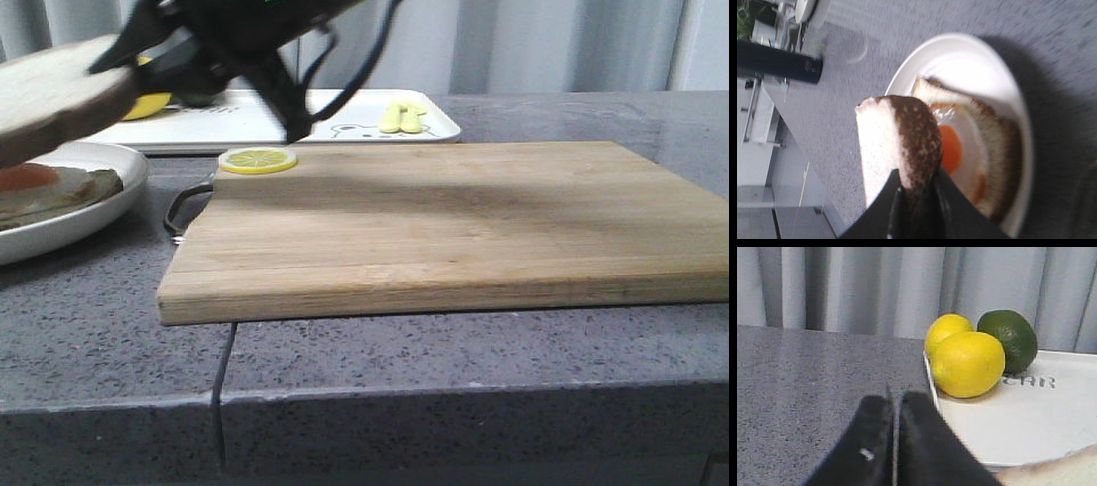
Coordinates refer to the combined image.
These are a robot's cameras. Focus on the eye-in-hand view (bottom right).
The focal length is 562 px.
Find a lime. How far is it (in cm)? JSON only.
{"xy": [1009, 337], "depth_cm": 60.9}
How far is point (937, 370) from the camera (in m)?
0.55
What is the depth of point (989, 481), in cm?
8.0
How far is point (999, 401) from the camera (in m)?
0.56
